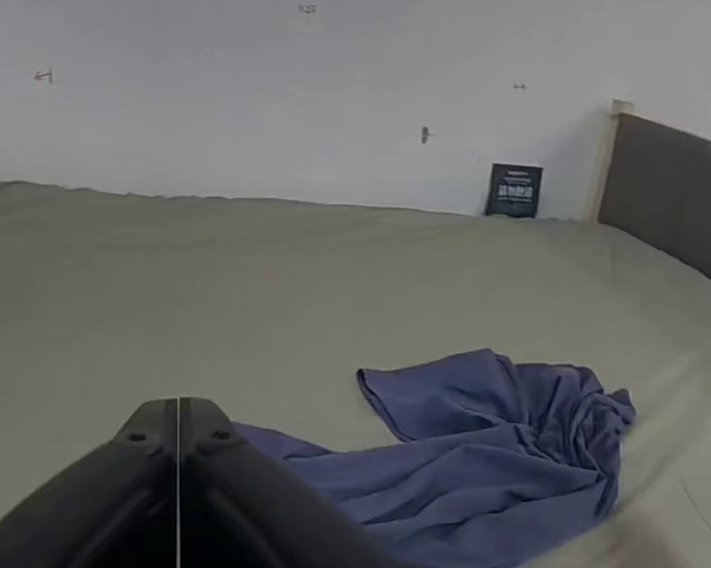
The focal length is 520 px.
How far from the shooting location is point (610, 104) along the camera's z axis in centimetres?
143.5

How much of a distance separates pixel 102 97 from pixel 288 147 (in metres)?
0.483

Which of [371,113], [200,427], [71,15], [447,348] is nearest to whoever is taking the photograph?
[200,427]

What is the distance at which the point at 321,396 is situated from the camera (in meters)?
0.607

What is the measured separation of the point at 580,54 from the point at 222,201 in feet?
3.589

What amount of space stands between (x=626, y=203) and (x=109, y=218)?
1314 millimetres

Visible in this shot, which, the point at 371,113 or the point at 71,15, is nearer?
the point at 71,15

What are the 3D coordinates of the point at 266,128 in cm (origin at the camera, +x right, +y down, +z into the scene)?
(-20.9, -37.9, 121.6)

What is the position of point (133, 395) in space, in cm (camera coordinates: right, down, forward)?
(-23.4, 13.1, 52.9)

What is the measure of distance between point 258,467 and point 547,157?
1.541 m

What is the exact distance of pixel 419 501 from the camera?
0.483 metres

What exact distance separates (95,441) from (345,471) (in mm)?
244

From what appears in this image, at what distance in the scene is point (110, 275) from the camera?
0.740 m

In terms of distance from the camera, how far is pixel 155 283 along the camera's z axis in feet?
2.472

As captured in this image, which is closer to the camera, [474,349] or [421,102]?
[474,349]

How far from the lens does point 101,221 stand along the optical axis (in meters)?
0.907

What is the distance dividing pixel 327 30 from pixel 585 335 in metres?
0.872

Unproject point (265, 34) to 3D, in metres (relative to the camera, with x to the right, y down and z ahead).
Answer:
(-0.190, -0.584, 1.112)

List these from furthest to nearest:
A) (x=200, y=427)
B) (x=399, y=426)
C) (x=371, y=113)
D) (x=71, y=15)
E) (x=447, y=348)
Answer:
(x=371, y=113) > (x=71, y=15) > (x=447, y=348) > (x=399, y=426) > (x=200, y=427)

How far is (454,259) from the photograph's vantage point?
104.1 centimetres

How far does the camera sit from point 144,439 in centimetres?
9.2

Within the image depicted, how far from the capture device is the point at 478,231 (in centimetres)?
121.3
